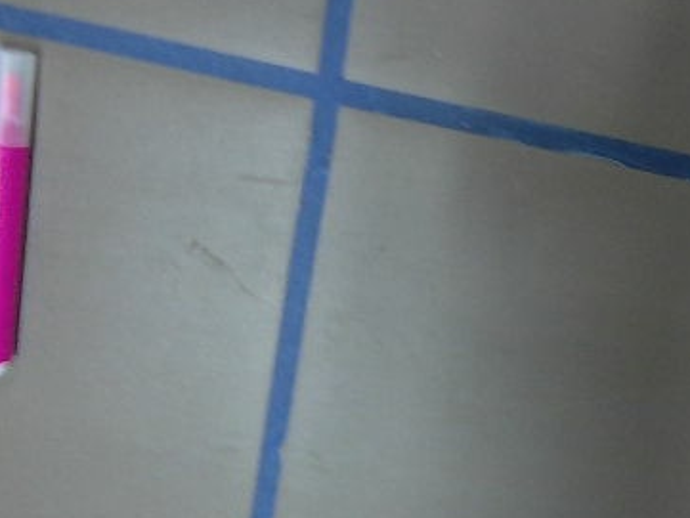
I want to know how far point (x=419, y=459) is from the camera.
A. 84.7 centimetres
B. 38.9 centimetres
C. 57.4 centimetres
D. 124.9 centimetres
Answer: B
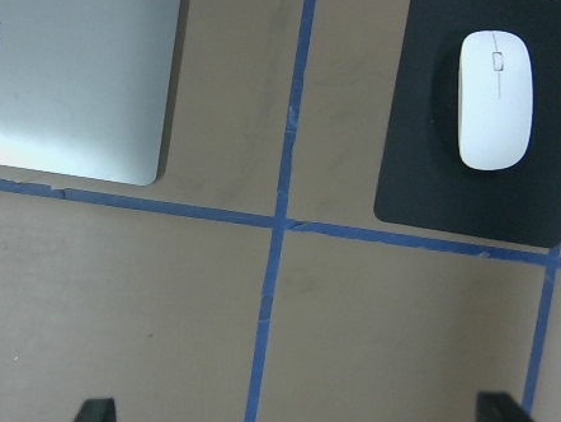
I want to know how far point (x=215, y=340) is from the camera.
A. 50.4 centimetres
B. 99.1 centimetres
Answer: A
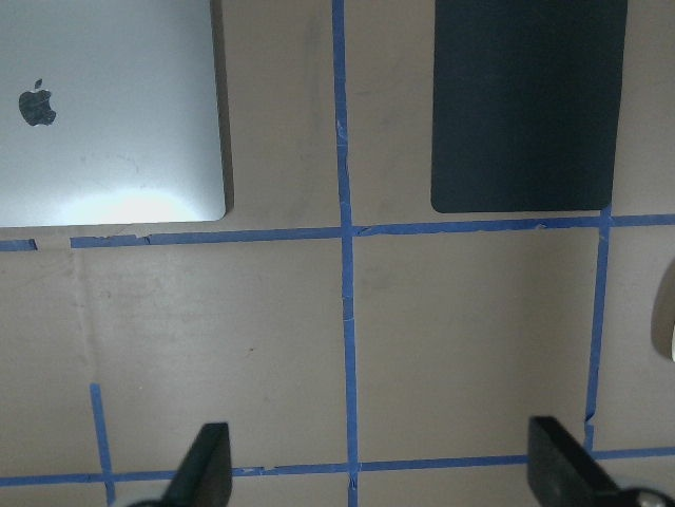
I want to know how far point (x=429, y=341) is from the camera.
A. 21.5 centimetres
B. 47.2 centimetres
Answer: B
